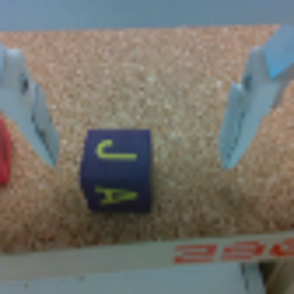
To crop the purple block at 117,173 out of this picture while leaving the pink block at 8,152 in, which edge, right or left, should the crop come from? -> right
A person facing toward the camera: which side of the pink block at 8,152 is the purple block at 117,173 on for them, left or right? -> left
